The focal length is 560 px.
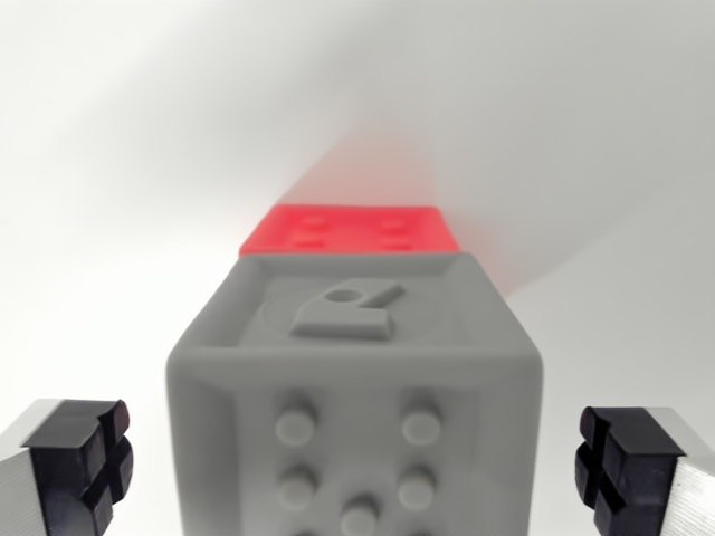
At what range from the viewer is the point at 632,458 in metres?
0.09

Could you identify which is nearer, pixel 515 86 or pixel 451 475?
pixel 451 475

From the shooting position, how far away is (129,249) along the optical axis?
0.19 metres

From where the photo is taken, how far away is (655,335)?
197 millimetres

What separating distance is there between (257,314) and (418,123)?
98 mm

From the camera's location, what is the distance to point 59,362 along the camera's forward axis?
0.20 m

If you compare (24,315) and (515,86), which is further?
(24,315)

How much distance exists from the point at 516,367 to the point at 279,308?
0.04 m

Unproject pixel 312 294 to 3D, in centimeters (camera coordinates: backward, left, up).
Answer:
(-11.1, 1.1, -0.5)

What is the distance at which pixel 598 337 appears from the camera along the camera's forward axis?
0.648ft

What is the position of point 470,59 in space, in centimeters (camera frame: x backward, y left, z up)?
(-17.1, -3.1, 6.3)

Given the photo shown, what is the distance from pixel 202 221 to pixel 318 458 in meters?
0.12

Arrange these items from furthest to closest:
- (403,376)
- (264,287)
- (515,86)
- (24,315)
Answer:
(24,315) > (515,86) > (264,287) > (403,376)

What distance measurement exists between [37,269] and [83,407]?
0.11 m

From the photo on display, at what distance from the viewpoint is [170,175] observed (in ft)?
0.59

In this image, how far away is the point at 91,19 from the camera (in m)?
0.17

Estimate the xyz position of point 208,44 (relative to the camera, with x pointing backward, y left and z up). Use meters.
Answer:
(-0.169, 0.047, 0.067)

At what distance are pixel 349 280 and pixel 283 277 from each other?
1.5 centimetres

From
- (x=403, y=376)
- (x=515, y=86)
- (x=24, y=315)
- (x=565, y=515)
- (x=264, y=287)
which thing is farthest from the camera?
(x=565, y=515)

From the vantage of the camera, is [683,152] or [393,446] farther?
[683,152]

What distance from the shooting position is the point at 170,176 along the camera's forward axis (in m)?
0.18

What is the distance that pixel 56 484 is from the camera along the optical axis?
9.1cm
